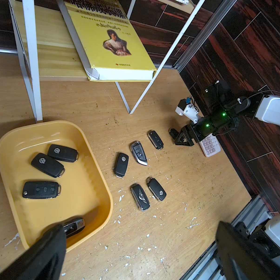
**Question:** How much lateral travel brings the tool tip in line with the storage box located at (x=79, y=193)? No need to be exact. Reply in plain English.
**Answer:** 14 cm left or so.

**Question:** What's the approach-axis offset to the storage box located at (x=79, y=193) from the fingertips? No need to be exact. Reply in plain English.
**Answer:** The storage box located at (x=79, y=193): 22 cm.

